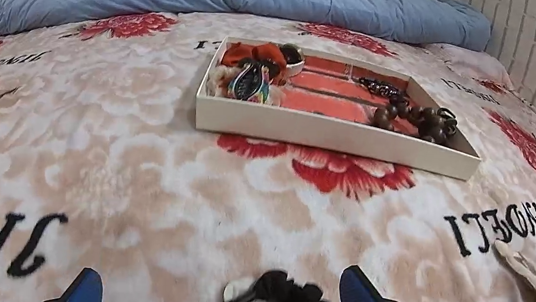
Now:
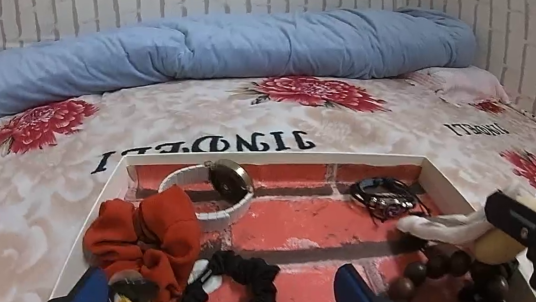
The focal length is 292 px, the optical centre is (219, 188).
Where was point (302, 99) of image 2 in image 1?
[335, 39]
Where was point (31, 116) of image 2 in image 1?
[120, 20]
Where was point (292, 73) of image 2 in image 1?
[329, 23]
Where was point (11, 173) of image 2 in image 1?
[125, 44]
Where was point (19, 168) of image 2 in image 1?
[132, 42]
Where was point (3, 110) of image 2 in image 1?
[88, 15]
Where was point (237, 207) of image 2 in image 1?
[295, 65]
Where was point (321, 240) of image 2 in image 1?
[340, 92]
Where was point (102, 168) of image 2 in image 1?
[201, 47]
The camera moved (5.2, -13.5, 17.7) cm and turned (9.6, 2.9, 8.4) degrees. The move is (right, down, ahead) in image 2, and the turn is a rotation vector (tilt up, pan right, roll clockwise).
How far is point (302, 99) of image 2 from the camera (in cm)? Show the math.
Same point in image 1: (335, 39)
Lens distortion: too large to triangulate
Depth ≈ 51.2 cm
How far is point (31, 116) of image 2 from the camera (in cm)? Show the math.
Same point in image 1: (120, 20)
Lens distortion: too large to triangulate
Depth ≈ 51.8 cm
